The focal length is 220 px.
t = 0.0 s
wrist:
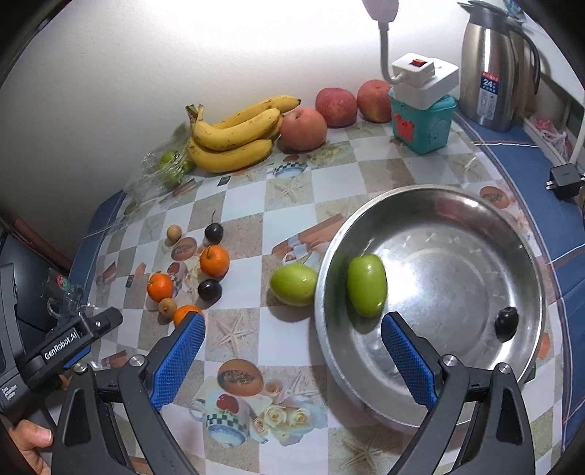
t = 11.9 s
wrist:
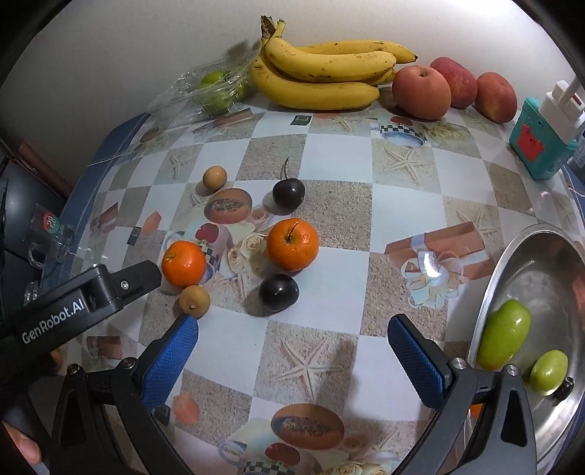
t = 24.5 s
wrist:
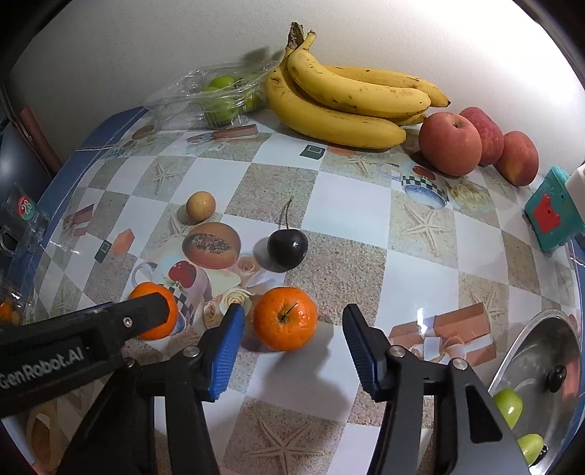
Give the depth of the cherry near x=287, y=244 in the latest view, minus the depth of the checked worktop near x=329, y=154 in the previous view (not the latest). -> -5.7 cm
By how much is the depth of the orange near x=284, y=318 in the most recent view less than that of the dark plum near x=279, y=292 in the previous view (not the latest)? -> 3.1 cm
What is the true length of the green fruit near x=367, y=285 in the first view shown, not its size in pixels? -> 5.6 cm
